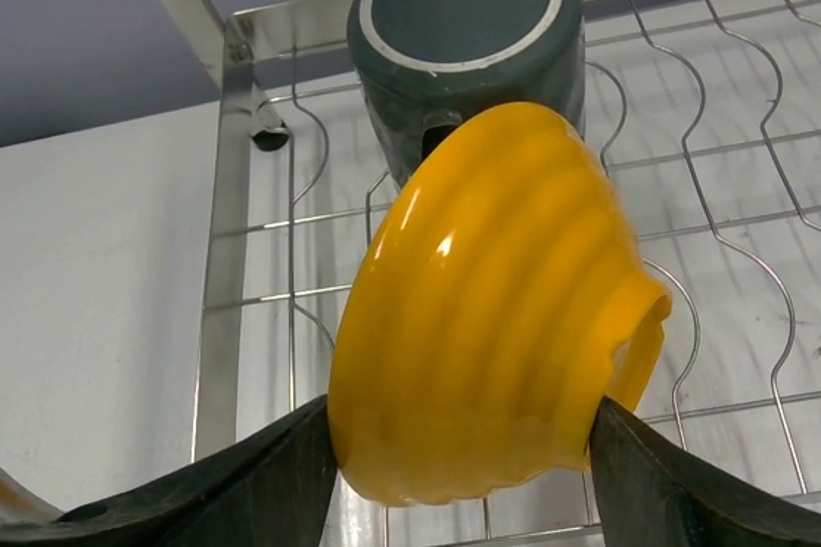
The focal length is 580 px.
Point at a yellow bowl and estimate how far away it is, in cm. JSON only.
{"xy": [506, 305], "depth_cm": 12.2}
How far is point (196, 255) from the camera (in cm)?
34.1
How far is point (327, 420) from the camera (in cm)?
13.7
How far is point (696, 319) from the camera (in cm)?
28.7
